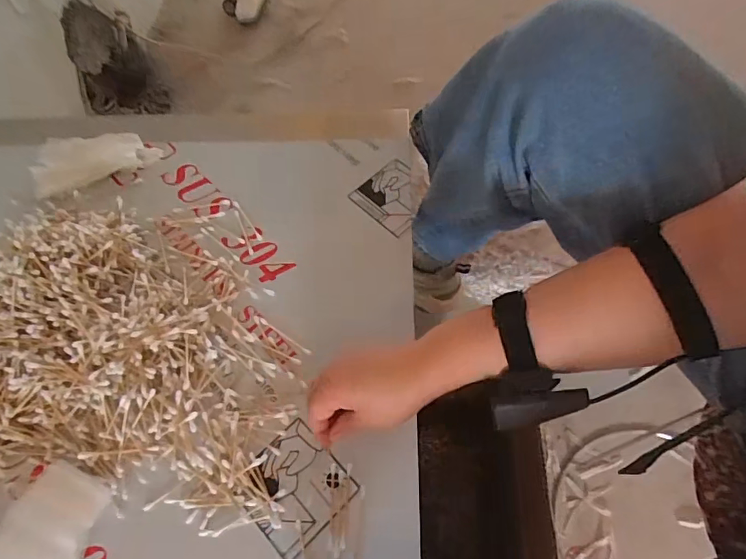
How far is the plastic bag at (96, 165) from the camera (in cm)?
66.1
